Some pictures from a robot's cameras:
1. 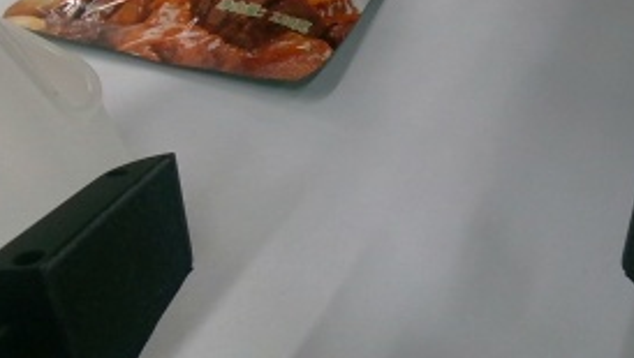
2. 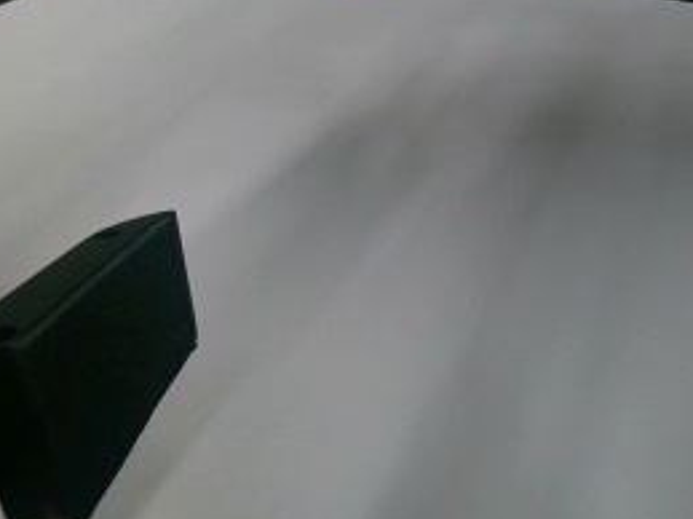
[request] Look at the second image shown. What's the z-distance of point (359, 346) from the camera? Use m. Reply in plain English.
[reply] It's about 0.198 m away.
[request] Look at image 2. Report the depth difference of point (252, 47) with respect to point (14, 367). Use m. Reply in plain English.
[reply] By about 0.310 m.
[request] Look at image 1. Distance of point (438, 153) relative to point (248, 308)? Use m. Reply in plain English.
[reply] approx 0.083 m
